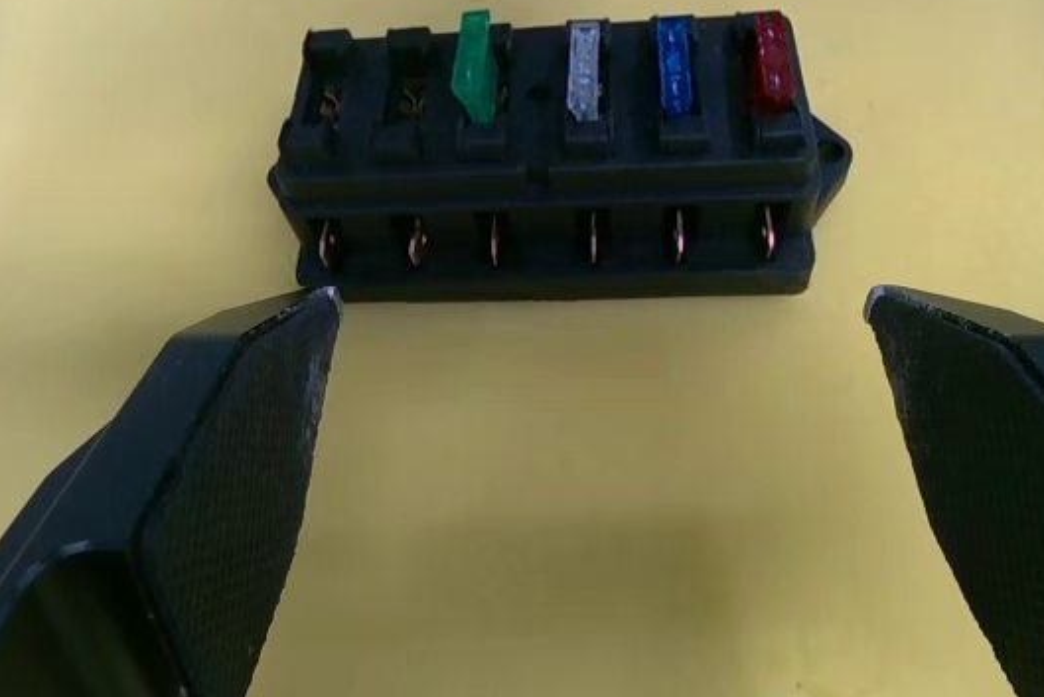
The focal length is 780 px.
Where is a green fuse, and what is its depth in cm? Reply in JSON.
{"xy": [474, 85], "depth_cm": 12.8}
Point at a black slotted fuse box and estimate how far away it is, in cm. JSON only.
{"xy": [486, 160], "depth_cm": 13.0}
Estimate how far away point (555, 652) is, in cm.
11.1
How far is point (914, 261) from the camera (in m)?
0.141
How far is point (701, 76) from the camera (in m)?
0.136
